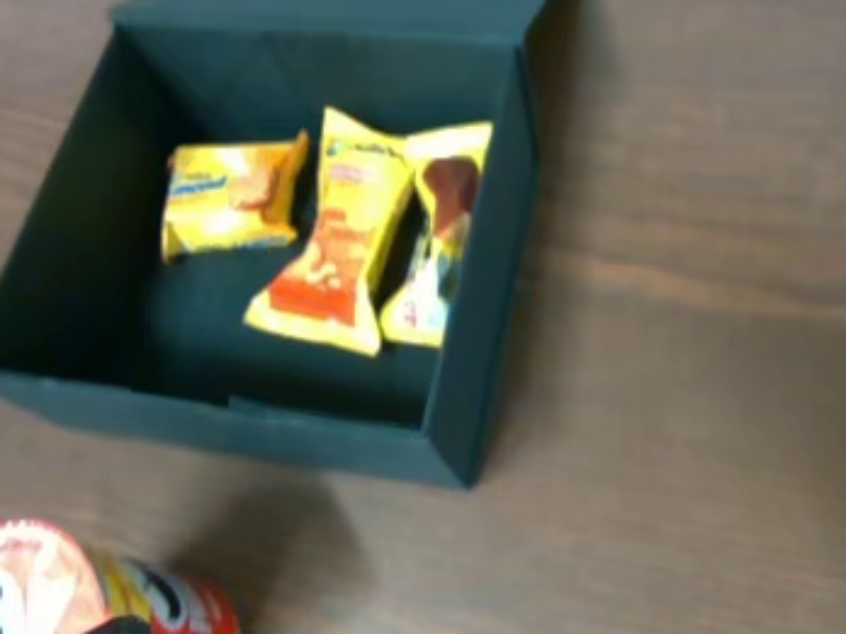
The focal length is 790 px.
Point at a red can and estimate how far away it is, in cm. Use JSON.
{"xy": [18, 593], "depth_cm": 25.2}
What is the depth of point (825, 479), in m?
0.335
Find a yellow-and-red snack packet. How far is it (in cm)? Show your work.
Location: (446, 151)
Endpoints: (403, 341), (451, 127)
Apparent size = √((451 - 403)² + (341 - 127)²) = 219 px
Actual size ≈ 10.5 cm
Depth = focal length × actual size / apparent size = 790 × 10.5 / 219 = 37.9 cm
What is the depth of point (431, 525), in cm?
34.6
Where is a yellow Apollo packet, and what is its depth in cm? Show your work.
Location: (309, 307)
Endpoints: (309, 339), (390, 136)
Apparent size = √((390 - 309)² + (339 - 136)²) = 219 px
Actual size ≈ 10.7 cm
Depth = focal length × actual size / apparent size = 790 × 10.7 / 219 = 38.6 cm
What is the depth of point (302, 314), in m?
0.362
